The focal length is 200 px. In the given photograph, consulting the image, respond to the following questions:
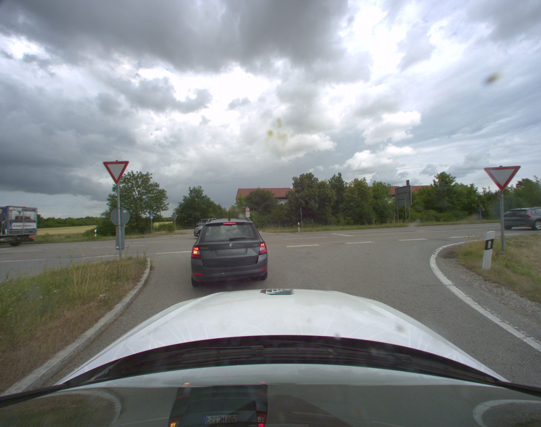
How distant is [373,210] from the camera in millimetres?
31189

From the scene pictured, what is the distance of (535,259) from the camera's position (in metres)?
5.87

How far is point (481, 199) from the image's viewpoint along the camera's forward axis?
33.7 metres

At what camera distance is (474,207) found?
109 feet

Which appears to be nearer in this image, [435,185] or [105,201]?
[105,201]

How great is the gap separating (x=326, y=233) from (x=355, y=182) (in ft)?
56.2

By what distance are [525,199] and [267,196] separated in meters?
48.5

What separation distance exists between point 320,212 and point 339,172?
13715 mm

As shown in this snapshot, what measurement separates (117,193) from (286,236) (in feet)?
75.4

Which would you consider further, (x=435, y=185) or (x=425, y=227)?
(x=435, y=185)

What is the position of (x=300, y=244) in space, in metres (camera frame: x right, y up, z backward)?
(1.31, -1.62, -10.27)

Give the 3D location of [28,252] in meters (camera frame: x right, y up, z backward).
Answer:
(-13.72, -2.23, -11.28)

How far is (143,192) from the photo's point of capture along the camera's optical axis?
26.8 m

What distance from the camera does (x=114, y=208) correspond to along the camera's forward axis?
80.7 feet

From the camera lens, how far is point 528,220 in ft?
43.4

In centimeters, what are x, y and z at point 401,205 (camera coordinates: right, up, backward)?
(1611, 85, -2571)

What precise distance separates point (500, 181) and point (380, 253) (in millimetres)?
4043

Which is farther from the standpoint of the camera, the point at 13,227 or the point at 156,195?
the point at 156,195

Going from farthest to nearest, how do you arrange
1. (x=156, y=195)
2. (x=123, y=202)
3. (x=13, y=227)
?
(x=156, y=195) > (x=123, y=202) > (x=13, y=227)

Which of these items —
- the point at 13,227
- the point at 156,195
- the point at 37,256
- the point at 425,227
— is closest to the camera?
the point at 37,256

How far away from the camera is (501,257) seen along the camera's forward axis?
5.84 meters

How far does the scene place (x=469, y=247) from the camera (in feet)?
21.7

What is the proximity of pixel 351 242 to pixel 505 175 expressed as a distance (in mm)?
5824
